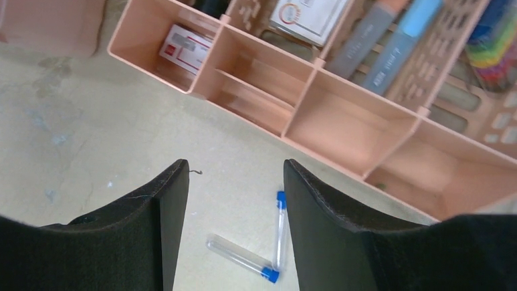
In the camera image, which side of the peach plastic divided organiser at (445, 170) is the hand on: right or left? Left.
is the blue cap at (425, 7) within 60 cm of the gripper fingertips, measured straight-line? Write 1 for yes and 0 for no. 1
